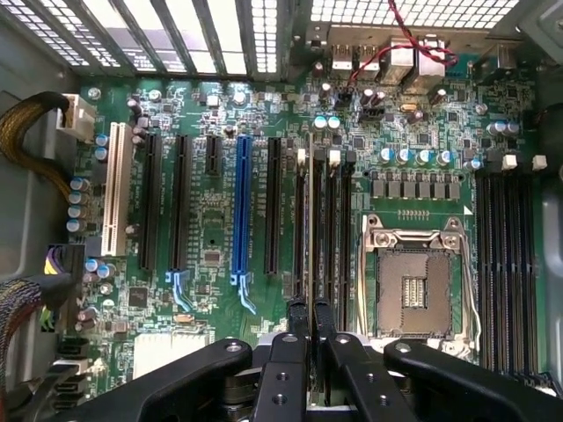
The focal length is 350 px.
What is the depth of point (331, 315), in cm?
14.0
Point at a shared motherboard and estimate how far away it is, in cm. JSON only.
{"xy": [225, 200], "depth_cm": 23.3}
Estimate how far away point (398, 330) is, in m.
0.226
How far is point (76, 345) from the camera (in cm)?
21.6
